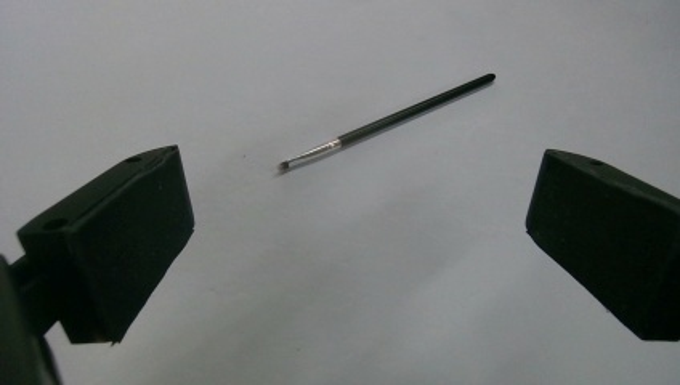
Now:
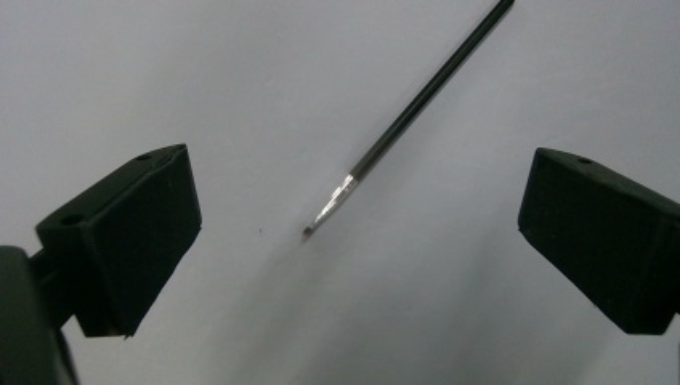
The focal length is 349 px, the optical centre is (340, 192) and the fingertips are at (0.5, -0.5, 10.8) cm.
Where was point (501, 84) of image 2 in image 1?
[471, 125]
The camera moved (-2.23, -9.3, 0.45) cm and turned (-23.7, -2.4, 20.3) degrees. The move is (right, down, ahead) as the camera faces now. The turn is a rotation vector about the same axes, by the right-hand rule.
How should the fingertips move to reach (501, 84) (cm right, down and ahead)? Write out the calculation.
Match in image 1: (471, 125)
Lens distortion: small
Without the rotation = (471, 125) rotated by (23.7, 2.4, -20.3) degrees = (451, -108)
Disparity in y = -108 - 84 = -192 px
Pixels from centre = -108 - 192 = -300 px
Depth = (focal length * move down - pixels from centre * move ahead) / disparity = (349 * (-9.3) - (-300) * 0.45) / (-192) = (-3245.7 - (-135)) / (-192) = -3110.7 / (-192) = 16.2 cm
Right of the camera = (x - centre x) * depth / focal length = (501 - 340) * 16.2 / 349 = 7.5 cm
Down from the camera = (y - centre y) * depth / focal length = (84 - 192) * 16.2 / 349 = -5.0 cm
From the fingertips = (right, down, depth) - fingertips = (7.5, -5.0, 16.2) - (0.5, -0.5, 10.8) = (7.0, -4.5, 5.4) cm
Would closing now pinch that exact spot? no
